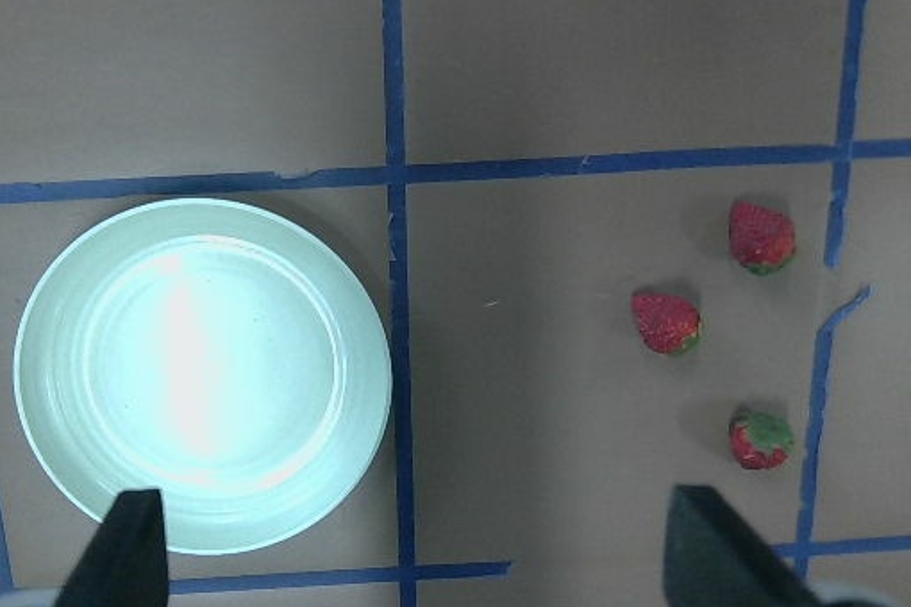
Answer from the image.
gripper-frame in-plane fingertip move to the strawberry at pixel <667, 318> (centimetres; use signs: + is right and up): [14.7, -2.5]
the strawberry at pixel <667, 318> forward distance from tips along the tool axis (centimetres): 28.4
